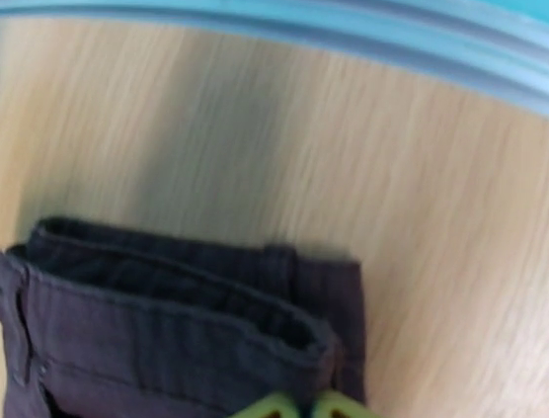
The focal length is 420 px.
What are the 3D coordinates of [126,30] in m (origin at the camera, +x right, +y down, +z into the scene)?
(-0.079, -0.092, 0.192)

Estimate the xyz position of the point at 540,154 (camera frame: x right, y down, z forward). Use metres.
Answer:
(0.093, -0.019, 0.123)

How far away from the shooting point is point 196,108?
17.1 cm

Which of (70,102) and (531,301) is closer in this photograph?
(531,301)

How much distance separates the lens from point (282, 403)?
0.268ft

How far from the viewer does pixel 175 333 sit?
0.125 metres

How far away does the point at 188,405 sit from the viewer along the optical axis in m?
0.124

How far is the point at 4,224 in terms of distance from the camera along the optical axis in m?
0.218

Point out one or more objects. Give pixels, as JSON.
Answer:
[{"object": "waistband", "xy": [197, 308]}]

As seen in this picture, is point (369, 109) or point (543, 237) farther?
point (369, 109)

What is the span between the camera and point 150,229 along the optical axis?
0.174 meters

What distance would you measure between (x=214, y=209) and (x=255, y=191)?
0.73 inches

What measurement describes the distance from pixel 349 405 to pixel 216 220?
99mm

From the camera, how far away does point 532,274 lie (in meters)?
0.121

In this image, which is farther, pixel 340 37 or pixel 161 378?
pixel 340 37

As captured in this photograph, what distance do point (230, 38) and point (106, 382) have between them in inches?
5.81

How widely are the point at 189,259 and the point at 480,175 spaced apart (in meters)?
0.110

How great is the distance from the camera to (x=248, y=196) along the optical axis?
0.524 ft
